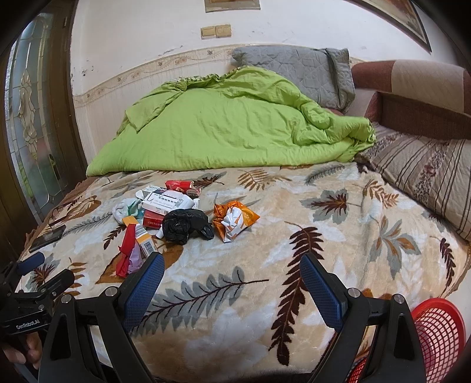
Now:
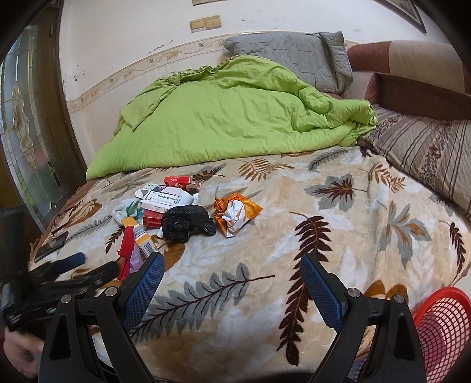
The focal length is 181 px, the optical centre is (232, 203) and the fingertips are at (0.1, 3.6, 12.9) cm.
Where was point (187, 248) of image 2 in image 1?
[185, 250]
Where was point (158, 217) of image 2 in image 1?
[158, 218]
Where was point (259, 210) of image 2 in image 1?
[256, 218]
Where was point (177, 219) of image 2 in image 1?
[177, 222]
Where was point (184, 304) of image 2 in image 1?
[180, 302]
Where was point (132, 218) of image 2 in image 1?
[133, 217]
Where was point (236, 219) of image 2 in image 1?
[234, 225]
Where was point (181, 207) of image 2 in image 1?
[182, 210]
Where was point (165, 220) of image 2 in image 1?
[167, 221]
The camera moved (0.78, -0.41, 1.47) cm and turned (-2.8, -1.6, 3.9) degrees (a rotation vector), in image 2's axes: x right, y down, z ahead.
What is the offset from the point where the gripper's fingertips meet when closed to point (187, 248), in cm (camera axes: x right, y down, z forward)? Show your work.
Same point in image 1: (185, 250)
Lens distortion: small
With the camera's turn undone = (185, 250) rotated by (2.8, 1.6, -3.9) degrees = (194, 243)
Disparity in x = 194 - 187 = 7 px, too small to triangulate
Estimated depth ≈ 28.5 cm
Right of the camera ≈ -7.3 cm
Down from the camera ≈ 7.3 cm
From the fingertips = (right, down, depth) - fingertips = (-7.3, 7.3, 28.5) - (0.1, 3.6, 12.9) = (-7.4, 3.7, 15.6) cm
Between the fingers? no
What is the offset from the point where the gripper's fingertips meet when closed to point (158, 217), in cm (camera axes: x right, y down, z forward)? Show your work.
Same point in image 1: (158, 218)
Lens distortion: small
With the camera's turn undone = (158, 218) rotated by (2.8, 1.6, -3.9) degrees = (165, 214)
Disparity in x = 165 - 158 = 7 px, too small to triangulate
Estimated depth ≈ 33.4 cm
Right of the camera ≈ -14.5 cm
Down from the camera ≈ 2.7 cm
From the fingertips = (right, down, depth) - fingertips = (-14.5, 2.7, 33.4) - (0.1, 3.6, 12.9) = (-14.6, -0.9, 20.5) cm
Between the fingers? no
